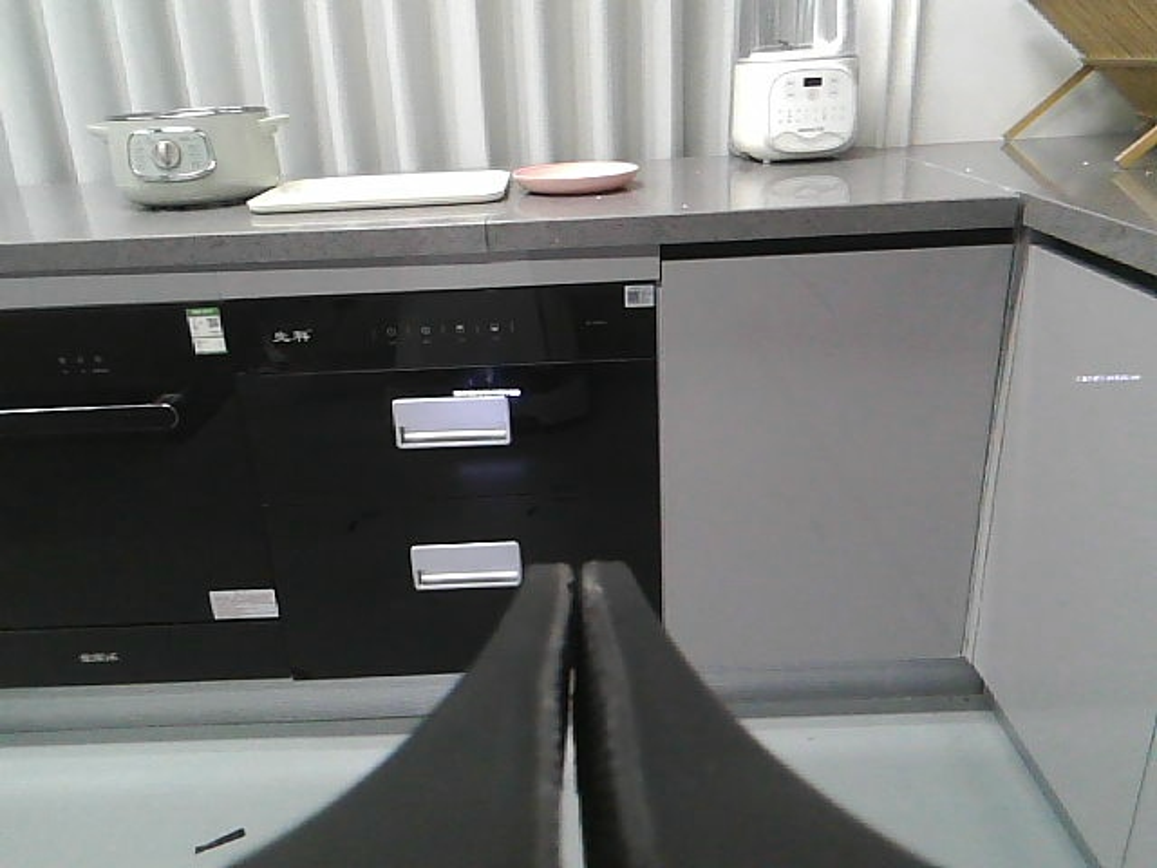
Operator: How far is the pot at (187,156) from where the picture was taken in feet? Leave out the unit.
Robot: 4
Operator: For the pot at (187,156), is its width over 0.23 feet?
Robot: yes
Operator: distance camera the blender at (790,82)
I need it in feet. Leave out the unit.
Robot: 5
